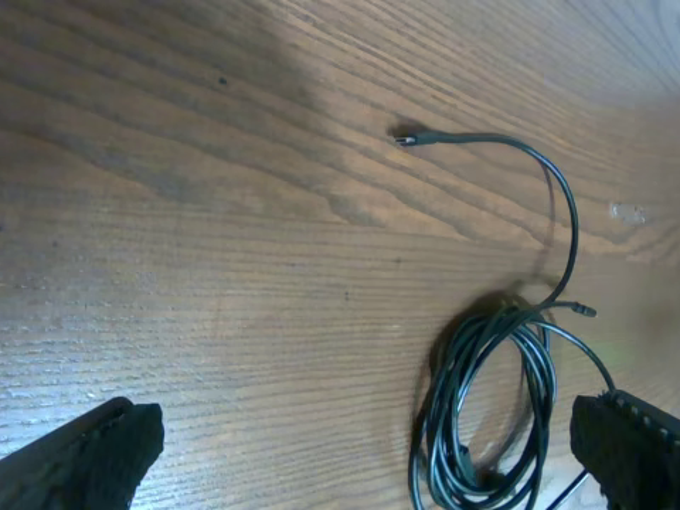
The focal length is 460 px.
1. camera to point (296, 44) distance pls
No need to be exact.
21 cm.
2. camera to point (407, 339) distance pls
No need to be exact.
26 cm.
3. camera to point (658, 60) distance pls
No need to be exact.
47 cm.
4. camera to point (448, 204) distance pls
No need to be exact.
28 cm.
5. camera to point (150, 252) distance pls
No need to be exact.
18 cm.
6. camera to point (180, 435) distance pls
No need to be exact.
19 cm.
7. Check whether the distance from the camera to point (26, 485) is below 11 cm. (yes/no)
Yes.
